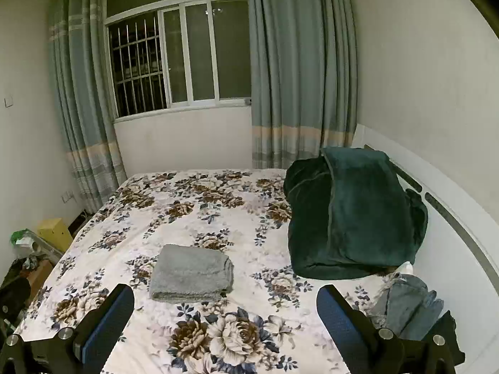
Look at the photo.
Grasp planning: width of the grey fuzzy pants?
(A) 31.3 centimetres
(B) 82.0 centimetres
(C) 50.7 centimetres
A
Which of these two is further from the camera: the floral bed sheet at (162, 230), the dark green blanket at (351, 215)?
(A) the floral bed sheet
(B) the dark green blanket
A
